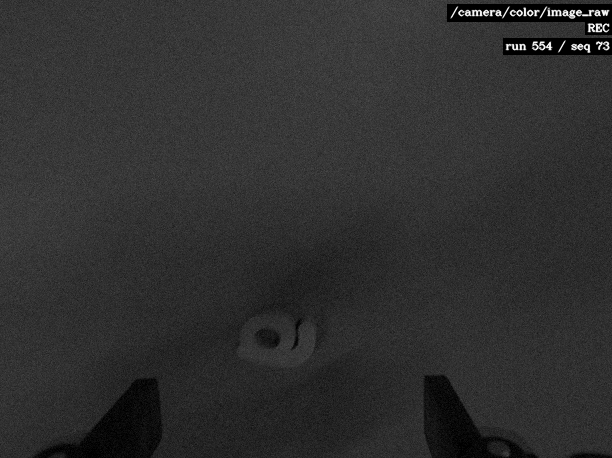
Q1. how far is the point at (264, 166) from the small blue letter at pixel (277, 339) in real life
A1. 0.079 metres.

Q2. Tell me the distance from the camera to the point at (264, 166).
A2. 0.191 metres.

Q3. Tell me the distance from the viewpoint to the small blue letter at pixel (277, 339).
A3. 0.208 metres.

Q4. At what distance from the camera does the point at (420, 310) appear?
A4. 0.206 metres.

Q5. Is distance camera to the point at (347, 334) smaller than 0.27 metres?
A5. Yep.

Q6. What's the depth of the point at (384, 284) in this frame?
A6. 0.203 metres.

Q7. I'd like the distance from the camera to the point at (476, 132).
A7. 0.190 metres.

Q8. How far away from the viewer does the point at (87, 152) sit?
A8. 0.189 metres.

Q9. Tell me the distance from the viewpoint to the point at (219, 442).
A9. 0.218 metres.

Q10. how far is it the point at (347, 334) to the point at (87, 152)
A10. 0.138 metres.

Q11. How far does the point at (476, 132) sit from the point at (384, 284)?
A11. 0.078 metres.

